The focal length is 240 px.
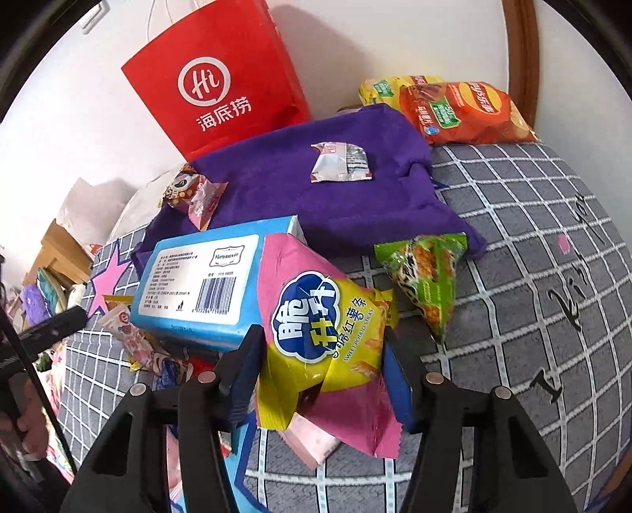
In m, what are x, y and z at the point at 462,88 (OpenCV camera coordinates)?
(0.186, -0.236, 0.211)

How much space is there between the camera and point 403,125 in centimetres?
22.8

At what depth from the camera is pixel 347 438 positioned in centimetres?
9.5

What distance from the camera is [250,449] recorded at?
13.1 cm

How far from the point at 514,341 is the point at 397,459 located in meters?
0.109

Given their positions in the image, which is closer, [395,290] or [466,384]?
[466,384]

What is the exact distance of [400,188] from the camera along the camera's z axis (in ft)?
0.707

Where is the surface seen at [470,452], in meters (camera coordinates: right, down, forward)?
(0.090, 0.111, 0.093)

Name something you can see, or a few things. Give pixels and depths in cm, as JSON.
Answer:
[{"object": "purple cloth", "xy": [300, 186], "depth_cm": 26.2}, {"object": "panda snack pack", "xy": [194, 193], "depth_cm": 26.1}, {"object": "green snack pack", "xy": [429, 272], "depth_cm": 12.1}, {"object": "small silver packet", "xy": [342, 162], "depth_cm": 24.0}, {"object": "blue box", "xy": [209, 280], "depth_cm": 14.8}, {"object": "red paper bag", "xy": [221, 75], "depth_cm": 23.3}]

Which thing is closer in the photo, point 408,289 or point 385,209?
point 408,289

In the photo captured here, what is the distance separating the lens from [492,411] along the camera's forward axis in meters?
0.052

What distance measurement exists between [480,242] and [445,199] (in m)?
0.061

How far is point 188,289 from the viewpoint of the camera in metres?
0.151

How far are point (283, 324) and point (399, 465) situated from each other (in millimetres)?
113

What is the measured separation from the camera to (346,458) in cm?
11.6

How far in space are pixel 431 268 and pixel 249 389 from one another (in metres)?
0.105

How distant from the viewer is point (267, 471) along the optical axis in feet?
0.389

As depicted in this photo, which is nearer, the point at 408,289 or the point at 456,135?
the point at 408,289
